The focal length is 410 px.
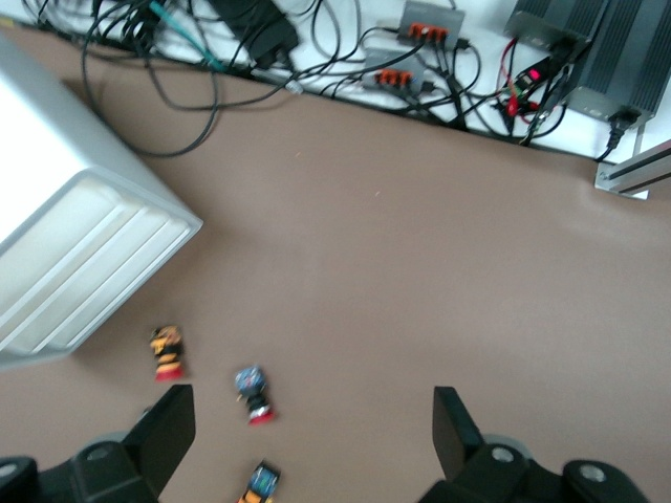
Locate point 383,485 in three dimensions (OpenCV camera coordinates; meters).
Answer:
(0.064, 0.333, 0.585)

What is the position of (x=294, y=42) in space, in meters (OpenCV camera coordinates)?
(-0.071, -0.342, 0.646)

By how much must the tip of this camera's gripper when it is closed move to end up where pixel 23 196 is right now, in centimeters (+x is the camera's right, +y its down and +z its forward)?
(-25.6, -11.3, 17.6)

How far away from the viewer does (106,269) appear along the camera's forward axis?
518 mm

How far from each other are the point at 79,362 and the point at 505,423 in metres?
0.644

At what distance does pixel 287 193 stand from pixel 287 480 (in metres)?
0.426

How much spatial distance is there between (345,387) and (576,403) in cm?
34.1

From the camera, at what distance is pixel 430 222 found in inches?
24.58

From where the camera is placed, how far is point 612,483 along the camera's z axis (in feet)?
0.302

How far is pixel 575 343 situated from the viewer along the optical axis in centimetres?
60.3

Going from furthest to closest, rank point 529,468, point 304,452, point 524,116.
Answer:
point 524,116
point 304,452
point 529,468

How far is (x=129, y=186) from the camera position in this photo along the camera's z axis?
1.366ft

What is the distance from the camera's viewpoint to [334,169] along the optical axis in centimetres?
63.5

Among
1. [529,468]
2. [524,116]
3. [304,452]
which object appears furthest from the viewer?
[524,116]

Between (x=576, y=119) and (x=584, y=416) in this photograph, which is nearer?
(x=584, y=416)

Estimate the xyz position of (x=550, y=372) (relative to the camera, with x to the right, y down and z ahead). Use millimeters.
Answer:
(315, 173, 599)

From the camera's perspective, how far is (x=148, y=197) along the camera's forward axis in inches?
17.80

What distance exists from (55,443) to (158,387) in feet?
0.566

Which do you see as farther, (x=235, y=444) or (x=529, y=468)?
(x=235, y=444)

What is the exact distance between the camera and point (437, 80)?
0.641 meters

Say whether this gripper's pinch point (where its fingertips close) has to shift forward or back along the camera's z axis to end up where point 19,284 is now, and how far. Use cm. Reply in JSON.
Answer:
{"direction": "forward", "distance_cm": 22.6}

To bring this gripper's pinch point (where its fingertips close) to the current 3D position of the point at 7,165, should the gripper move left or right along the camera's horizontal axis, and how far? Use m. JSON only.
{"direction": "left", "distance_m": 0.273}

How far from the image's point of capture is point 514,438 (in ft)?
1.935

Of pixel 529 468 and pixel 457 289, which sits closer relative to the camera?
pixel 529 468

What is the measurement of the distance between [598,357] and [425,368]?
25.9 cm

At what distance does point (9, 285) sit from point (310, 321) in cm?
36.1

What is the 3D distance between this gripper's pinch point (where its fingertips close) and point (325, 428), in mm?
470
